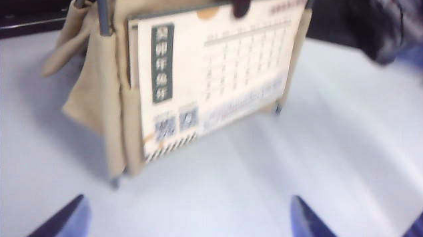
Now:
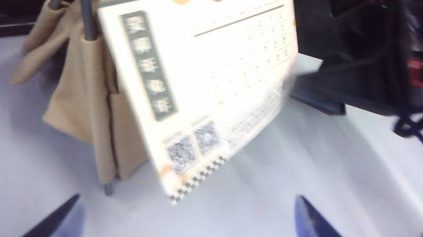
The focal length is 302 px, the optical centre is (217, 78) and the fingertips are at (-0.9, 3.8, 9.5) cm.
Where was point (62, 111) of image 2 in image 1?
[79, 102]
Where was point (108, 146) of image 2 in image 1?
[117, 134]
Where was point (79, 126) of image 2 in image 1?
[93, 115]
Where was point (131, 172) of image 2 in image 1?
[138, 161]
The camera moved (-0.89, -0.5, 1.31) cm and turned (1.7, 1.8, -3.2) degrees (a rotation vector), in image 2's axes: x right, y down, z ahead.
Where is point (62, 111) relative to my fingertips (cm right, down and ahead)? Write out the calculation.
Match in image 1: (79, 102)
Lens distortion: small
Without the rotation = (79, 102) rotated by (-1.7, -1.8, 3.2) degrees = (66, 103)
Shift in y = 103 - 111 = -8 px, too small to triangulate
Depth ~ 19.2 cm
Right of the camera = (x - centre x) * depth / focal length = (62 - 217) * 19.2 / 302 = -9.9 cm
Down from the camera = (y - centre y) * depth / focal length = (111 - 78) * 19.2 / 302 = 2.1 cm
Offset = (right, down, depth) - fingertips = (-9.9, 2.1, 19.2) - (-0.9, 3.8, 9.5) = (-9.0, -1.7, 9.7) cm
Between the fingers? no
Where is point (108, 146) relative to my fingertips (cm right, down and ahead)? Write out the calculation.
Match in image 1: (117, 134)
Lens distortion: small
Without the rotation = (117, 134) rotated by (-1.7, -1.8, 3.2) degrees = (102, 138)
Shift in y = 138 - 146 = -8 px, too small to triangulate
Depth ~ 18.3 cm
Right of the camera = (x - centre x) * depth / focal length = (108 - 217) * 18.3 / 302 = -6.6 cm
Down from the camera = (y - centre y) * depth / focal length = (146 - 78) * 18.3 / 302 = 4.1 cm
Offset = (right, down, depth) - fingertips = (-6.6, 4.1, 18.3) - (-0.9, 3.8, 9.5) = (-5.7, 0.3, 8.8) cm
Between the fingers? no
